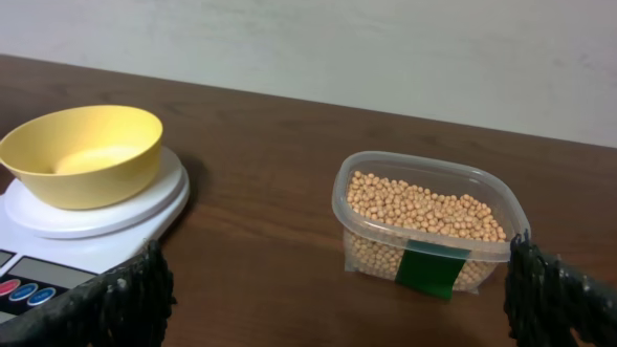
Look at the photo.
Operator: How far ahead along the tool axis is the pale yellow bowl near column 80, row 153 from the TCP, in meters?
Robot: About 0.214 m.
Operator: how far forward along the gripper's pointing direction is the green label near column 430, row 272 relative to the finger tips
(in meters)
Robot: About 0.133 m.
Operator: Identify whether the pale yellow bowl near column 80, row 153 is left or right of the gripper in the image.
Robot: Left.
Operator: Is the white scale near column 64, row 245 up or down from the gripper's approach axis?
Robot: Down.
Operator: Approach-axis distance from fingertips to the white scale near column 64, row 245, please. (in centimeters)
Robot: About 13.4 cm.
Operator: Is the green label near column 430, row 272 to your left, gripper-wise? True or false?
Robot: False.
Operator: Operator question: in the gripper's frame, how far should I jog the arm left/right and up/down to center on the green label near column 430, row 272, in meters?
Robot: Right 0.076 m, then down 0.121 m.
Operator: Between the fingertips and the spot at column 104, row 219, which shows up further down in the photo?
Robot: The fingertips.
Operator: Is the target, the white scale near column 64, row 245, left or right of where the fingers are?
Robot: Left.
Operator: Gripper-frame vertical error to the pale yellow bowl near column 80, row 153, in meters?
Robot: Down 0.057 m.
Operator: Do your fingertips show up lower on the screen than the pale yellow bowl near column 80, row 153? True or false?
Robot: True.
